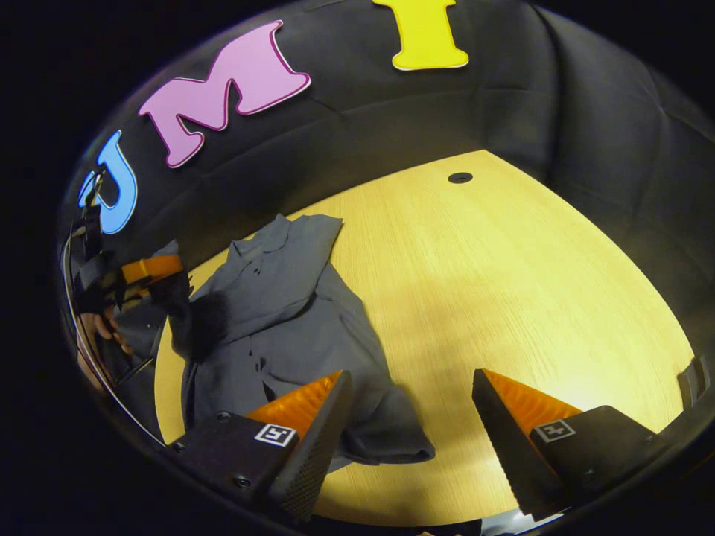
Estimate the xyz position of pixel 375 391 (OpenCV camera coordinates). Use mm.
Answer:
(13, 148, 224)

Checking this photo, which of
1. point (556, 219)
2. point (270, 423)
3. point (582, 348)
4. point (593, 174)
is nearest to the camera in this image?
point (270, 423)

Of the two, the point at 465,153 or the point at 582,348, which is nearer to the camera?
the point at 582,348

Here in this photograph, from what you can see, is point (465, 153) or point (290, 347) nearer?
point (290, 347)

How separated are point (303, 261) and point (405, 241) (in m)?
0.197

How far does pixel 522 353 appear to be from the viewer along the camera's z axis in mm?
189

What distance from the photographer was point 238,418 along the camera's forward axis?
0.240 ft

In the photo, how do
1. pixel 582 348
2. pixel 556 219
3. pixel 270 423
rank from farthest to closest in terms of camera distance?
pixel 556 219 → pixel 582 348 → pixel 270 423

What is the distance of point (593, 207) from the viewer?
397 mm

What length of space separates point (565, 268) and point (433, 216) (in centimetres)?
25.5

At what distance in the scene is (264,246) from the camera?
0.586m

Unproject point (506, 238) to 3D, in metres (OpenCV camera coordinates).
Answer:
(0.218, -0.052, 0.301)

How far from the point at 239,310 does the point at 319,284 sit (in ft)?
0.669

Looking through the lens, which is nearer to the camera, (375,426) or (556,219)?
(375,426)

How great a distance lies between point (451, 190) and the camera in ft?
1.480

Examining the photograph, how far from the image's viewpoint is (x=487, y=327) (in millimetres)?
230

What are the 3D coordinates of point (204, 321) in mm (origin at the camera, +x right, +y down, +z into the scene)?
(-360, 130, 457)

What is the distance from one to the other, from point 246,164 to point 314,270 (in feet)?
1.200

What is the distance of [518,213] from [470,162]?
0.913 feet

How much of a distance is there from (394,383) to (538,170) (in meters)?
0.775

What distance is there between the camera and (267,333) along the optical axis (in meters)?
0.367

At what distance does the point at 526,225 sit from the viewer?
30.0 centimetres

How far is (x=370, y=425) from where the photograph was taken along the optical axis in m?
0.190
